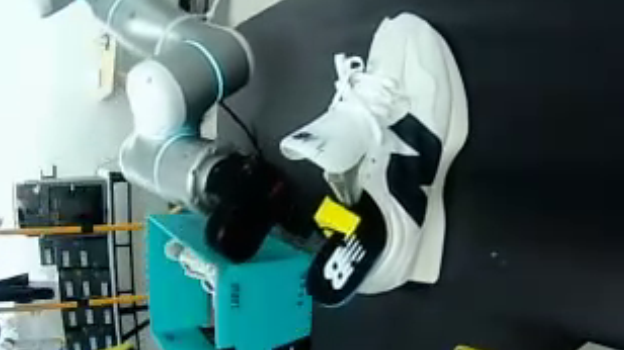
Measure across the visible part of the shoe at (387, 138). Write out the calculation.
Physical size: about 21.9 cm
Edge pixels: (340, 54), (443, 238)
Size in pixels = sqrt((443 - 340)^2 + (238 - 54)^2) = 211 px
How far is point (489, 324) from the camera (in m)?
0.377
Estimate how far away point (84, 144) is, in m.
2.980
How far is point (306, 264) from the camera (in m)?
0.621
